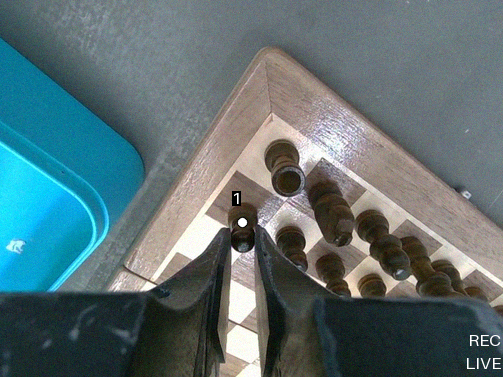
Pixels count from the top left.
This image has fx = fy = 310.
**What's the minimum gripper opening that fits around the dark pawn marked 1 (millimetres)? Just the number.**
12

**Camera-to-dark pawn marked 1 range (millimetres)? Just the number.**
148

